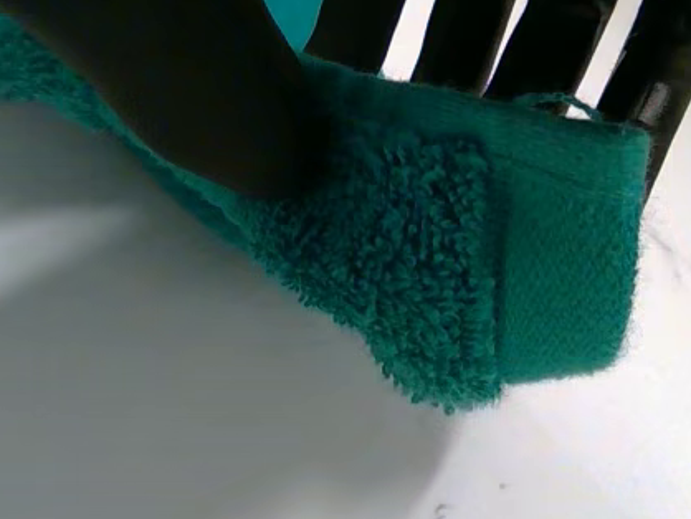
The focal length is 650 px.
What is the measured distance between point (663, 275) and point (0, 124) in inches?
10.81

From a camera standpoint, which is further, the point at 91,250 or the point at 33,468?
the point at 91,250

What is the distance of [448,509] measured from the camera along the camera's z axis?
0.569 ft

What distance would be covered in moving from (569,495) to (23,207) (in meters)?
0.171

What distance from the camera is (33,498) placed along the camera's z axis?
131mm

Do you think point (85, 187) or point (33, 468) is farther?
point (85, 187)

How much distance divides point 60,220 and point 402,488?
0.108m

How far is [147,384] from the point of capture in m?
0.153

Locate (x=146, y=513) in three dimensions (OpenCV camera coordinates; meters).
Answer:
(-0.040, 0.051, 0.139)

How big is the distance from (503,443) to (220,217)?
0.106m

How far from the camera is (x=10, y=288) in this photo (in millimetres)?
149

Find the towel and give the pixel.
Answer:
(506, 243)

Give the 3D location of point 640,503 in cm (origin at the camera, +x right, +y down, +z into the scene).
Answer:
(9.7, 8.0, 21.0)

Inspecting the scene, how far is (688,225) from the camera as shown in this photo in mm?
343

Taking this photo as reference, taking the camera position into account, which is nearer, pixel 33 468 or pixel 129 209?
pixel 33 468

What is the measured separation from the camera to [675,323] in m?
0.281

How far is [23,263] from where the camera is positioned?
15.4cm

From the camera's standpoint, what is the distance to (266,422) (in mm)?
162
